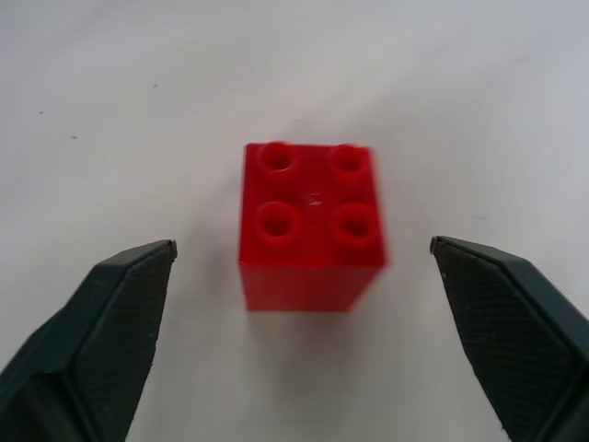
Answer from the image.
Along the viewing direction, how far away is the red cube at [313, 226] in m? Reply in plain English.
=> The camera sees the red cube at [313, 226] at a depth of 0.09 m.
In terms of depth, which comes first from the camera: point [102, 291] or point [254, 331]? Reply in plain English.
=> Comparing point [102, 291] with point [254, 331], the nearer to the camera is point [102, 291].
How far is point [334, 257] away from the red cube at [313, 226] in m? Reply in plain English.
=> Point [334, 257] and the red cube at [313, 226] are 0.01 m apart.
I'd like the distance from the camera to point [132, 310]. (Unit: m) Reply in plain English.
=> Measured from the camera, point [132, 310] is 0.07 m away.
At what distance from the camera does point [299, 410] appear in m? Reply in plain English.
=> Point [299, 410] appears at a camera distance of 0.10 m.
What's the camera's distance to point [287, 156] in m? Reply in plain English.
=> Point [287, 156] is at a depth of 0.10 m.
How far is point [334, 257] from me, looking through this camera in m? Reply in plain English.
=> Point [334, 257] appears at a camera distance of 0.08 m.
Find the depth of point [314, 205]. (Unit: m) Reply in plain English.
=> The estimated depth of point [314, 205] from the camera is 0.09 m.
